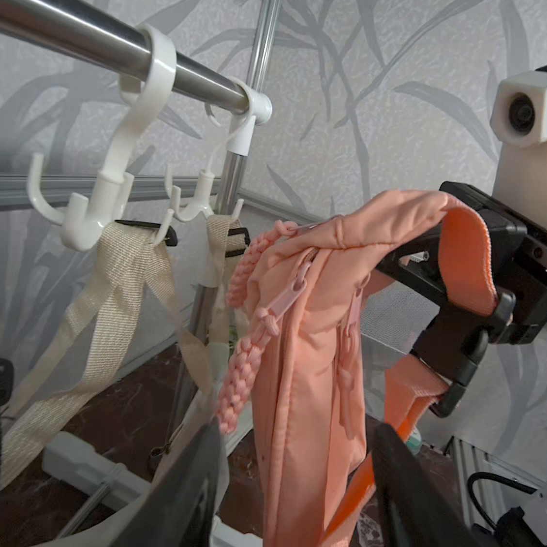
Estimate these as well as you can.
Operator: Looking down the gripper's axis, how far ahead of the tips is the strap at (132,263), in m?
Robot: 0.127 m
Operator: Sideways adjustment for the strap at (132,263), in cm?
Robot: left by 10.9 cm
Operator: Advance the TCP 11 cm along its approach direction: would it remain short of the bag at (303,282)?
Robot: no
